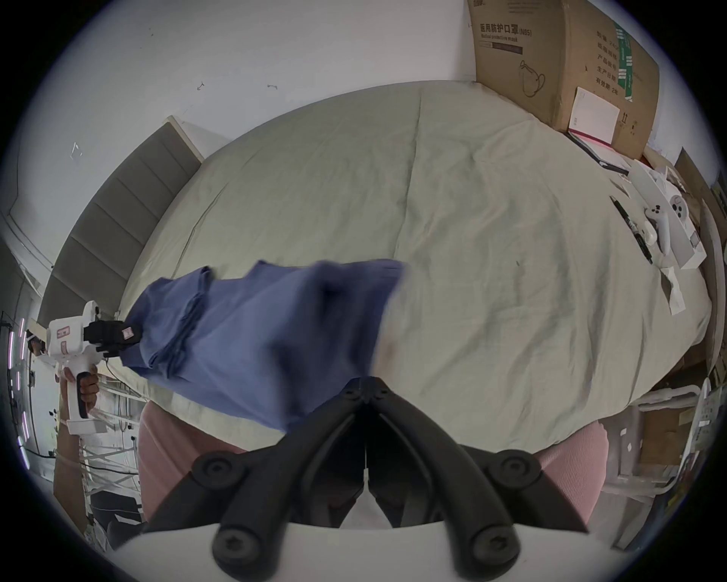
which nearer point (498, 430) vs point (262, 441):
point (498, 430)
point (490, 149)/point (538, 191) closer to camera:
point (538, 191)
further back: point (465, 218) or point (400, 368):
point (465, 218)
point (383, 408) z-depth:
74mm
